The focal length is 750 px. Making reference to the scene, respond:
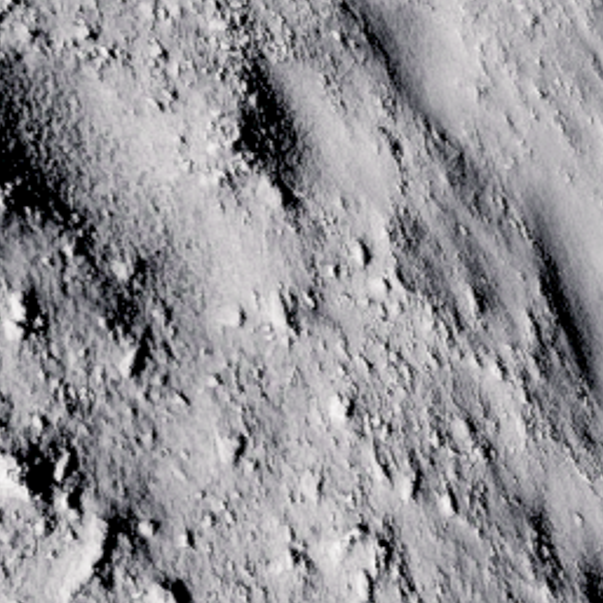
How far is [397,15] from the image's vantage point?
3.91 metres

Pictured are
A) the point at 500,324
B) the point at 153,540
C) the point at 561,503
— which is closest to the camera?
the point at 153,540

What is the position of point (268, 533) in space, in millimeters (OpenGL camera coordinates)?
(-70, -610, -2267)

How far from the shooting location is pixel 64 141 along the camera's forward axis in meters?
2.28

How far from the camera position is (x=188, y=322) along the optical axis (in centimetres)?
234

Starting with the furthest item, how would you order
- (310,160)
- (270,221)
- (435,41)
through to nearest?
(435,41)
(310,160)
(270,221)

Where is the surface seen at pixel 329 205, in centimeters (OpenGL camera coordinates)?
(12, 39, -296)

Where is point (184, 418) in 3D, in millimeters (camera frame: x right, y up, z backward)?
(-303, -296, -2221)

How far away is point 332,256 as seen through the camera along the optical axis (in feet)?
9.37

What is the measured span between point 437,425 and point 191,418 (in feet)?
3.42

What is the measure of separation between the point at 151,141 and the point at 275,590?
4.50 ft

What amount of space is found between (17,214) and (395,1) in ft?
8.69

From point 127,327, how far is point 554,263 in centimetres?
261

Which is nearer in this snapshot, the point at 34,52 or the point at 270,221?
the point at 34,52

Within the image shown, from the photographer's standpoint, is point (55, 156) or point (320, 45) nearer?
point (55, 156)

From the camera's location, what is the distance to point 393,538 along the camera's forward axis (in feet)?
8.36

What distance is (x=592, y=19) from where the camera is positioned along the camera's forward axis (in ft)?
19.7

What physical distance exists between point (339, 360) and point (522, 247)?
5.30 ft

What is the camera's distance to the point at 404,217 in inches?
128

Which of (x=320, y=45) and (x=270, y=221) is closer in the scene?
(x=270, y=221)

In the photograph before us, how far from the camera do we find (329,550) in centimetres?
238

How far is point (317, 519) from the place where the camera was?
239 centimetres

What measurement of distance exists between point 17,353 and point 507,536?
1.86m
